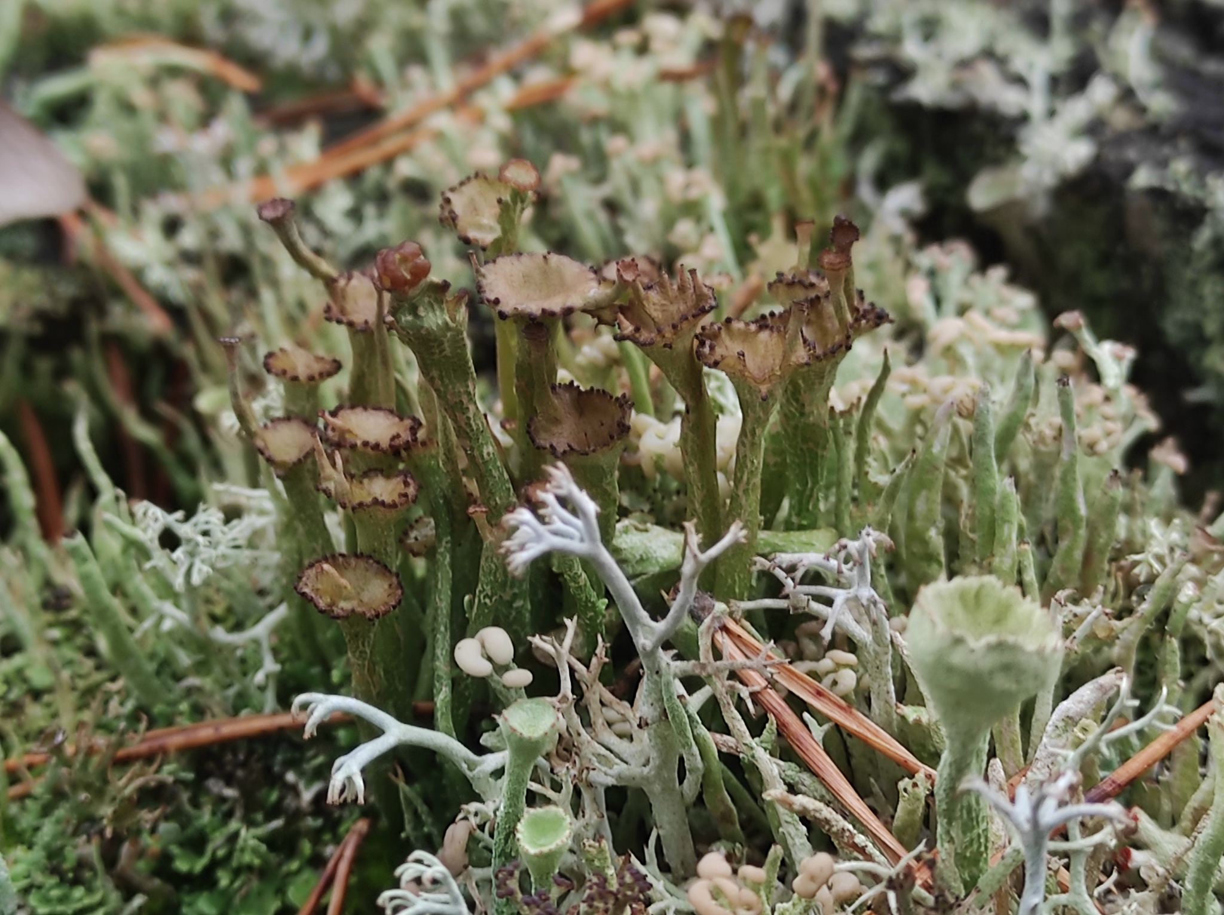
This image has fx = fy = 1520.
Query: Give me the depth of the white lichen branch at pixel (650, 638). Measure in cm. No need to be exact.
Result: About 8 centimetres
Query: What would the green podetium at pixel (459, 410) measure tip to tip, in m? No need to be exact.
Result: About 0.02 metres
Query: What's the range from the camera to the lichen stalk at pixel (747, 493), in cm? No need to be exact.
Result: About 9 centimetres
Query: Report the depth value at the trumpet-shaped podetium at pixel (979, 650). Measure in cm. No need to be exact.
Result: About 7 centimetres
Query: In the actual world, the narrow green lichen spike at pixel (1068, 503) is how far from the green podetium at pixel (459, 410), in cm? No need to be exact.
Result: About 4 centimetres
